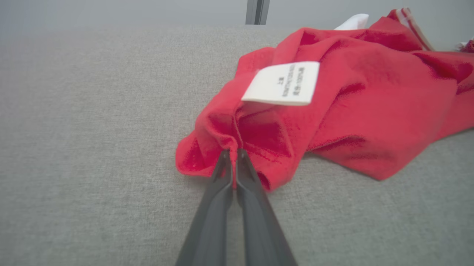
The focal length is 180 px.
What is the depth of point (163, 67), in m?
0.20
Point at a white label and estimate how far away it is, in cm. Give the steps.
Pixel: (282, 86)
Endpoints: (250, 83), (316, 83)
Apparent size = 316 - 250 = 66 px
Real size ≈ 3.2 cm
Depth = focal length · real size / apparent size = 180 · 3.2 / 66 = 8.7 cm
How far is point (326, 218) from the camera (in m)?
0.11
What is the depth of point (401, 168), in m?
0.13
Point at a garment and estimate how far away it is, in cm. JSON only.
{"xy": [392, 102], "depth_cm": 14.6}
